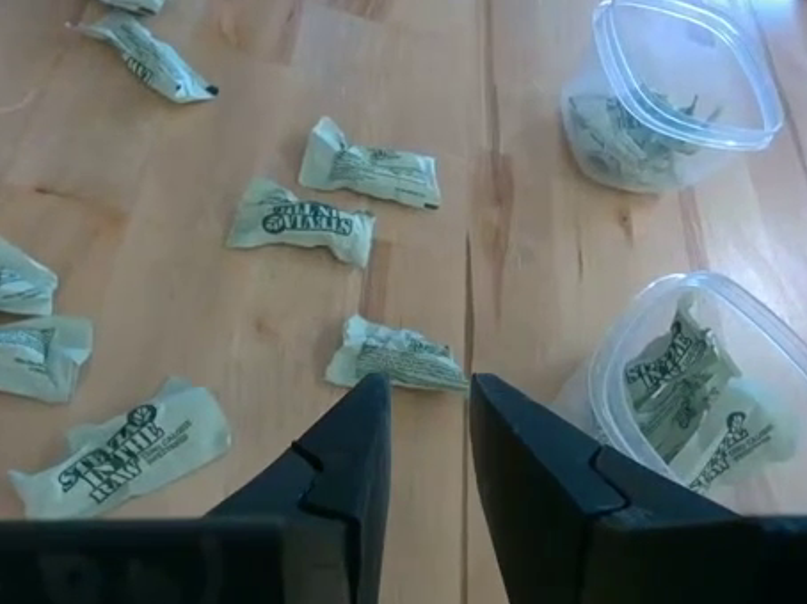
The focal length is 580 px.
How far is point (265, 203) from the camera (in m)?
0.217
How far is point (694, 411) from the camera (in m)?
0.200
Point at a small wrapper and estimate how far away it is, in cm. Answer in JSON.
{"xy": [22, 359], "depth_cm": 16.8}
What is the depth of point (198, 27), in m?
0.254
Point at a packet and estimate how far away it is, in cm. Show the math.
Location: (388, 174)
Edge pixels: (306, 150), (436, 176)
Apparent size = sqrt((436 - 306)**2 + (176 - 150)**2) = 133 px
Actual size ~ 5.6 cm
Distance = focal length * actual size / apparent size = 580 * 5.6 / 133 = 24.4 cm
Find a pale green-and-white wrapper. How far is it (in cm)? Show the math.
Location: (397, 352)
Edge pixels: (339, 351), (453, 355)
Apparent size = sqrt((453 - 339)**2 + (355 - 351)**2) = 114 px
Actual size ~ 4.1 cm
Distance = focal length * actual size / apparent size = 580 * 4.1 / 114 = 20.9 cm
